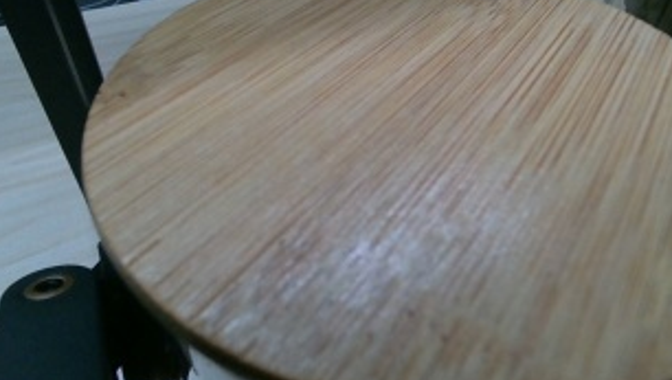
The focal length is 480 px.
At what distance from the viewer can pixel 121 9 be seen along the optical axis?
1.251 ft

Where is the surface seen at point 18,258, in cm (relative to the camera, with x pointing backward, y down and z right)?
(-20.8, 2.9, -13.6)

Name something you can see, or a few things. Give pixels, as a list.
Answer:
- jar (431, 185)

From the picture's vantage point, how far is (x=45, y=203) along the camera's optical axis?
0.230 meters

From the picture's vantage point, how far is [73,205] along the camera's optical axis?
229 millimetres

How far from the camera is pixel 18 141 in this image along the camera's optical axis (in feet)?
0.861

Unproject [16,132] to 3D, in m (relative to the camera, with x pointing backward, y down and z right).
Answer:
(-0.269, -0.032, -0.179)

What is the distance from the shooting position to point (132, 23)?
1.194 feet

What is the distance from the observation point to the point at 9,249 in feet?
0.693

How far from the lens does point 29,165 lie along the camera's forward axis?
0.818 ft

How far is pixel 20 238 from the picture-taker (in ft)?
0.707
